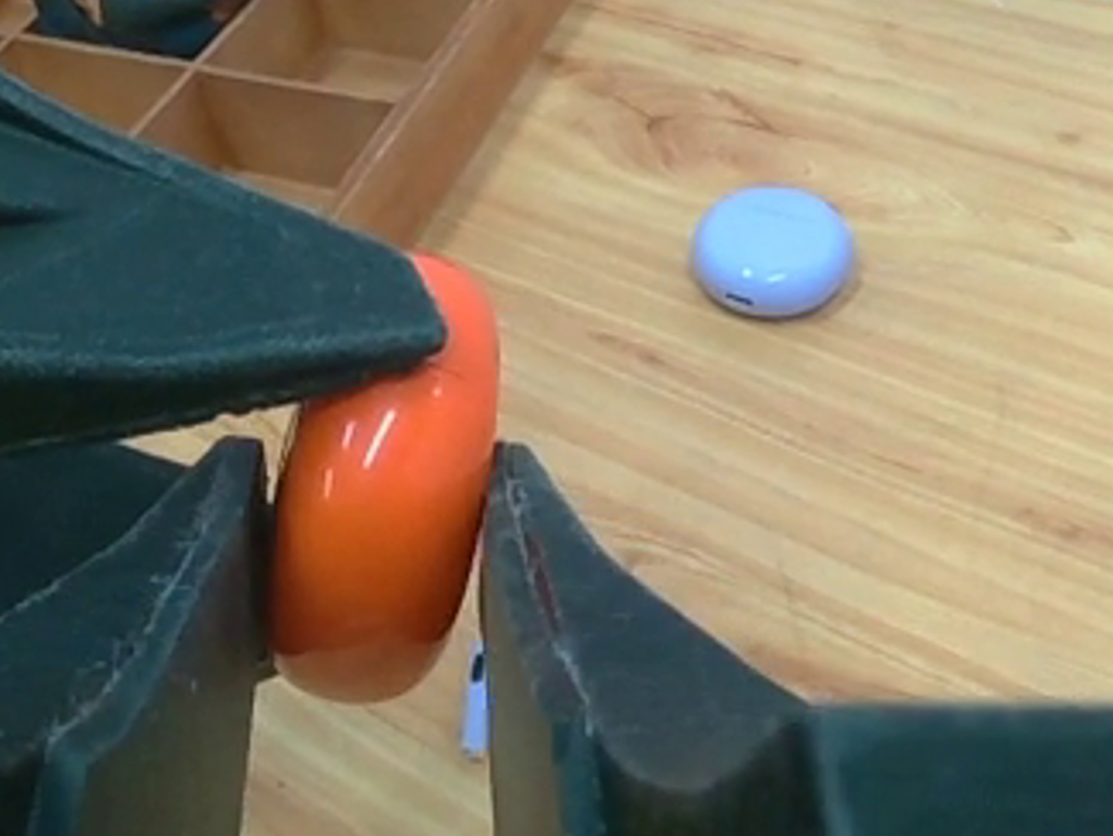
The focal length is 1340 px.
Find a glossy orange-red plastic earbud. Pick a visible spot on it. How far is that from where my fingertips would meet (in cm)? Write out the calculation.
Where the fingertips would meet: at (373, 479), depth ≈ 14.9 cm
Glossy orange-red plastic earbud: at (385, 467), depth ≈ 12.4 cm
Forward = object depth - fingertip depth = 12.4 - 14.9 = -2.5 cm
Right of the fingertips ≈ 0.2 cm
Down from the fingertips ≈ -0.4 cm
Distance = √(forward² + right² + down²) = √((-2.5)² + 0.2² + (-0.4)²) = 2.5 cm
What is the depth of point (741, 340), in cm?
41.5
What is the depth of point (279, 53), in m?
0.520
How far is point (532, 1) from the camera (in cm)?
52.5
